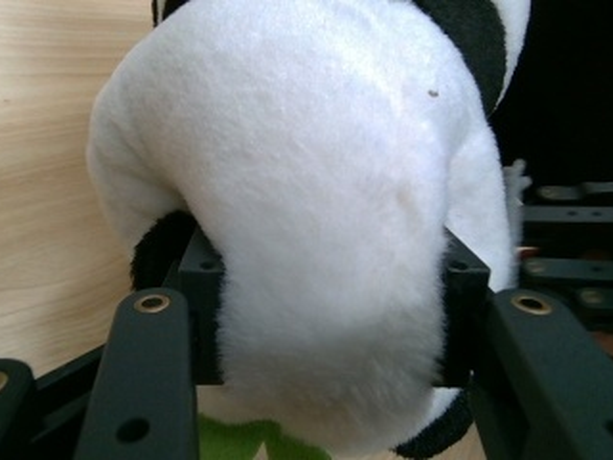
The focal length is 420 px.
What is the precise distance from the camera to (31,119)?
8.31 inches

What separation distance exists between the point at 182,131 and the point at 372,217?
0.137ft

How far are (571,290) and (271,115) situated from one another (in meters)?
0.160

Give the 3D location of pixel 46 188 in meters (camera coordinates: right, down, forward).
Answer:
(-0.129, -0.020, 0.196)

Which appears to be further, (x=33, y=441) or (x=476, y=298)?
(x=476, y=298)

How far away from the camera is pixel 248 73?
8.0 centimetres

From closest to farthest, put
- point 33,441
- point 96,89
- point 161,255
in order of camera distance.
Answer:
point 33,441
point 161,255
point 96,89

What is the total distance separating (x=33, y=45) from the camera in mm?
238

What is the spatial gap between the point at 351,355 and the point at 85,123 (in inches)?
8.63

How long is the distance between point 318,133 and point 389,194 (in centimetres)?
1.8

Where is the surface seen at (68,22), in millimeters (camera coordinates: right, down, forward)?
(-160, -140, 264)

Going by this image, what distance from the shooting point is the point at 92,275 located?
0.186 metres

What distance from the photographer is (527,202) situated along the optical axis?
22.1 cm

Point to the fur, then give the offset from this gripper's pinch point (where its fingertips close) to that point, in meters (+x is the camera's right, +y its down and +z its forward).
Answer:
[326, 238], offset (0.004, -0.006, -0.035)

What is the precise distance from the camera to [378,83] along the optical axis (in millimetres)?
84

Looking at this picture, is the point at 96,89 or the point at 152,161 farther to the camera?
the point at 96,89

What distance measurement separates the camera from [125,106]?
0.089 metres

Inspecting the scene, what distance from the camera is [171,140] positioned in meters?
0.085
